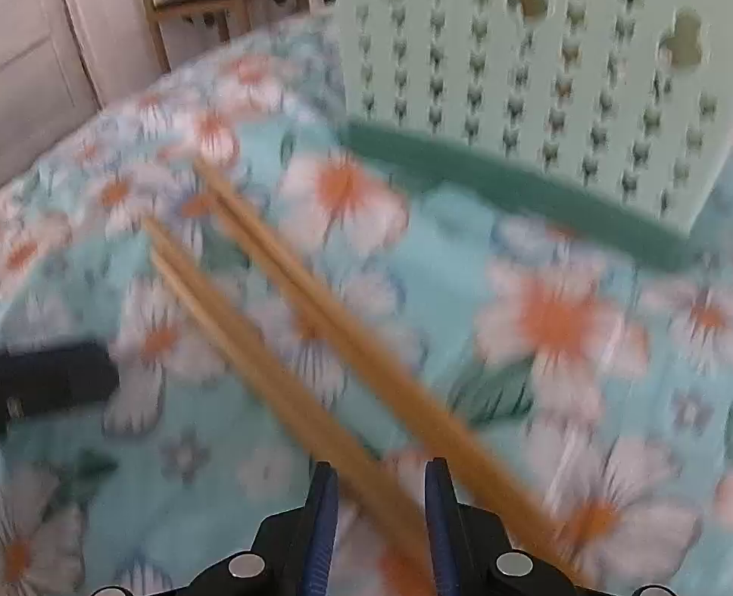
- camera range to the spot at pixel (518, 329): 16 cm
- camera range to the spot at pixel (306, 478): 13 cm
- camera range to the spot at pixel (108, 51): 124 cm
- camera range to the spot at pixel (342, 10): 19 cm
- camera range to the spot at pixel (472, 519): 9 cm
